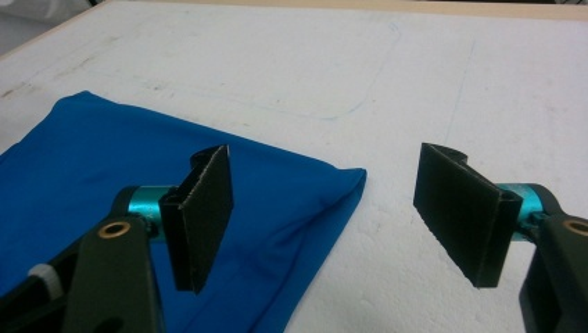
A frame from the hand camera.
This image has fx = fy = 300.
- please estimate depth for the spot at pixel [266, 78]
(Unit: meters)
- 0.312 m
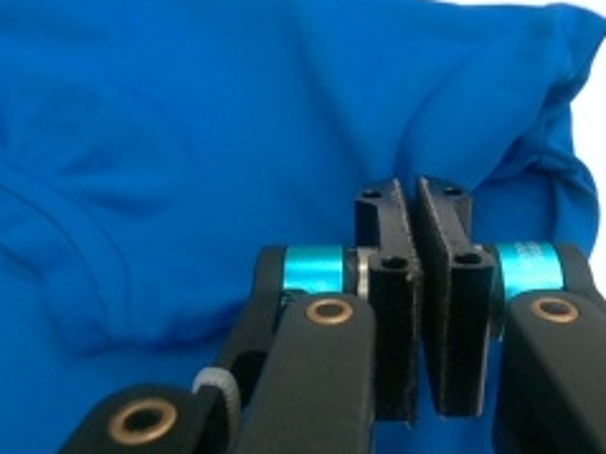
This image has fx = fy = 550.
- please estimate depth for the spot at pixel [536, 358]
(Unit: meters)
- 0.061 m
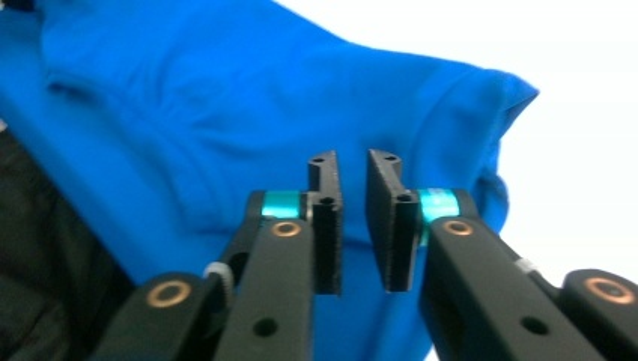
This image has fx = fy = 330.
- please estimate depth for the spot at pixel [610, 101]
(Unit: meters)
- 0.218 m
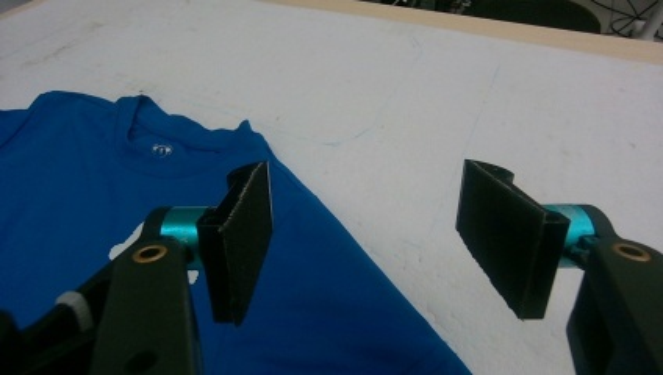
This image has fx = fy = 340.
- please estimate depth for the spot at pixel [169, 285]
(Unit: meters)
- 0.060 m
